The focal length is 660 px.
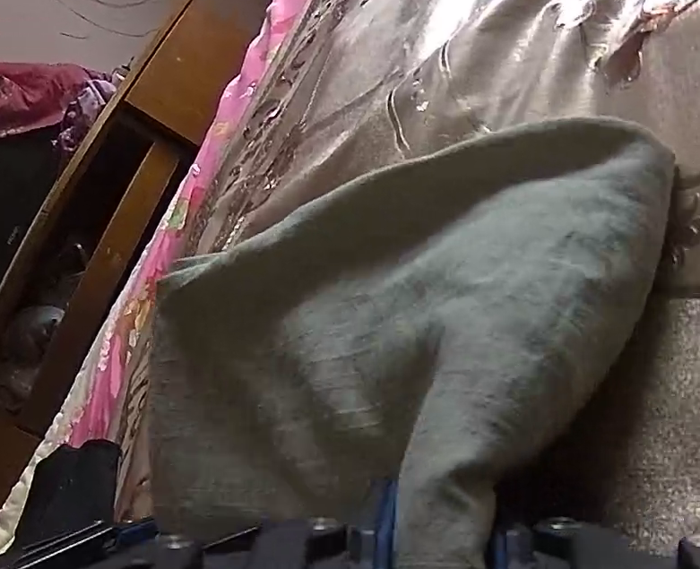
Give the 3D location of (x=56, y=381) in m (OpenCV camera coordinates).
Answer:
(-0.521, 0.160, 1.096)

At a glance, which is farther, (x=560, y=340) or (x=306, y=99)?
(x=306, y=99)

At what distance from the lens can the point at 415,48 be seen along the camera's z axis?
35.2 cm

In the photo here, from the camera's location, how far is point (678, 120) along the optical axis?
16.3cm

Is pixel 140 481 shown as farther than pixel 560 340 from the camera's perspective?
Yes

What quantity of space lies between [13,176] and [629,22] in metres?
1.527

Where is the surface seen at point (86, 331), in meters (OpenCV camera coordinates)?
(-0.477, 0.078, 1.142)

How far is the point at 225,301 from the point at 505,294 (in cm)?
9.3

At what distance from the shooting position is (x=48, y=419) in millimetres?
1078

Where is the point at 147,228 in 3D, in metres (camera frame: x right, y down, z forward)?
(-0.392, -0.112, 1.254)

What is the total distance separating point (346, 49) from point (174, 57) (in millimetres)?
992

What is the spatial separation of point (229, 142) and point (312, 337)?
0.530m

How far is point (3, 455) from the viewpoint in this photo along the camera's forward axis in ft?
3.379

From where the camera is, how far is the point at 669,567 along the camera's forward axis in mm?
75

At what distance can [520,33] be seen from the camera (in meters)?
0.274

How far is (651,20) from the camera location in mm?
202

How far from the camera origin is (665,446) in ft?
0.400

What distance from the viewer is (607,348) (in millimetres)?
123

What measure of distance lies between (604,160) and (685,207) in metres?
0.022

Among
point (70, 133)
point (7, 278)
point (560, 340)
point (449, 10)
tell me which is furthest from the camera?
point (70, 133)

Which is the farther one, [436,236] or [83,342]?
[83,342]

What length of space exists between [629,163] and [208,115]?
51.66 inches

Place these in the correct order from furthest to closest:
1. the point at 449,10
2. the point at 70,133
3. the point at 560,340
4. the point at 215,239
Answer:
the point at 70,133, the point at 215,239, the point at 449,10, the point at 560,340
